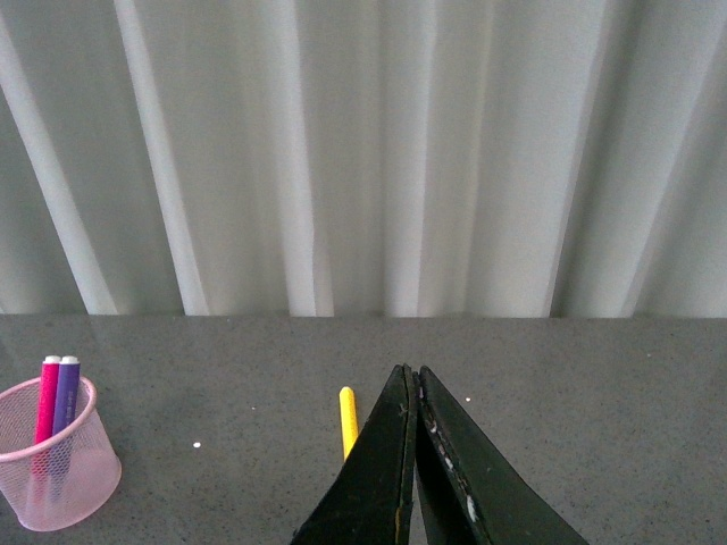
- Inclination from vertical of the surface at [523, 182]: 4°
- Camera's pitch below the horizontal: 27°
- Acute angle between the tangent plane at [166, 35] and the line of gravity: 4°
